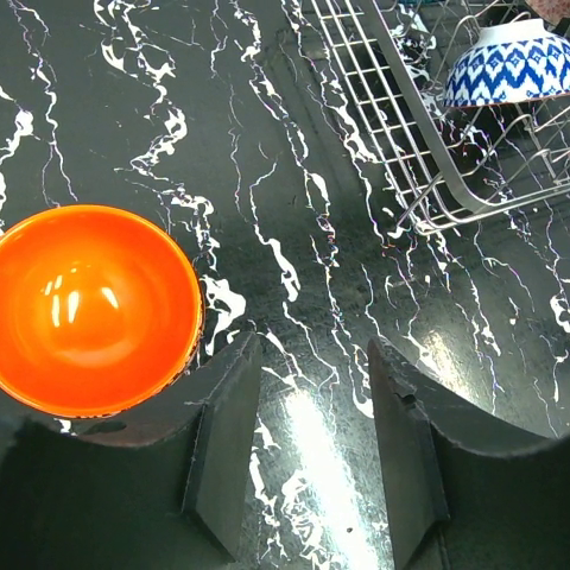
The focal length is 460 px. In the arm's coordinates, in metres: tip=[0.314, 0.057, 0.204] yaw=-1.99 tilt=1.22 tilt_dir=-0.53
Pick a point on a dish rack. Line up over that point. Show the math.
Dish rack: at (477, 163)
Going straight down, the gripper lands at: (239, 403)
Offset right in the picture ≈ 0.217 m
Offset up in the picture ≈ 0.239 m
Picture right, in the arm's axes = (cos(yaw), sin(yaw)) = (cos(-1.99), sin(-1.99)) = (-0.407, -0.913)
Picture up, in the arm's axes = (-sin(yaw), cos(yaw)) = (0.913, -0.407)
Move = offset right × picture right + offset up × picture up = 0.217 × (-0.407, -0.913) + 0.239 × (0.913, -0.407) = (0.130, -0.295) m
Target = tip + move = (0.314, 0.057) + (0.130, -0.295) = (0.444, -0.238) m
Distance to move = √(0.130² + (-0.295)²) = 0.322 m
Lined up before the move (within 0.02 m)? 0.322 ≥ 0.02, so no
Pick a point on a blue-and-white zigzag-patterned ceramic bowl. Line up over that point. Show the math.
Blue-and-white zigzag-patterned ceramic bowl: at (519, 62)
Going straight down, the gripper lands at: (239, 403)
Offset right in the picture ≈ 0.178 m
Offset up in the picture ≈ 0.247 m
Picture right, in the arm's axes = (cos(yaw), sin(yaw)) = (cos(-1.99), sin(-1.99)) = (-0.407, -0.913)
Picture up, in the arm's axes = (-sin(yaw), cos(yaw)) = (0.913, -0.407)
Move = offset right × picture right + offset up × picture up = 0.178 × (-0.407, -0.913) + 0.247 × (0.913, -0.407) = (0.153, -0.263) m
Target = tip + move = (0.314, 0.057) + (0.153, -0.263) = (0.467, -0.206) m
Distance to move = √(0.153² + (-0.263)²) = 0.304 m
Lined up before the move (within 0.02 m)? 0.304 ≥ 0.02, so no
